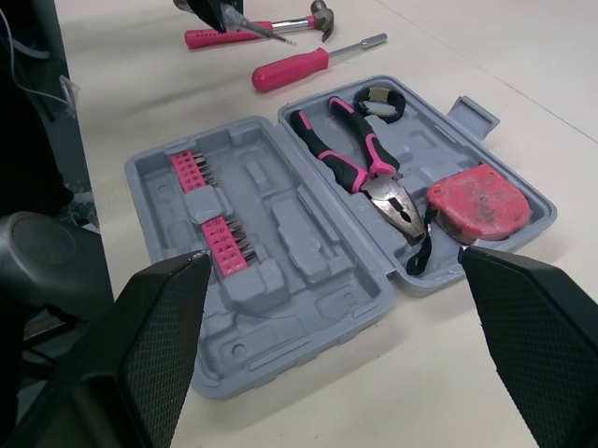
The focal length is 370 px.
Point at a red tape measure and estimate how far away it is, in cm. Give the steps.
Location: (477, 201)
Endpoints: (440, 223), (518, 188)
Apparent size = sqrt((518 - 440)^2 + (223 - 188)^2) = 85 px
Physical size: about 5.9 cm
Depth = focal length * physical size / apparent size = 370 * 5.9 / 85 = 25.7 cm
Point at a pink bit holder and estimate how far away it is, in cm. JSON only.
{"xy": [220, 238], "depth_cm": 24.1}
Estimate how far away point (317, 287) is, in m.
0.23
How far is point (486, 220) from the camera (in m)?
0.23
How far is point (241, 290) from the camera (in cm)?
21.7
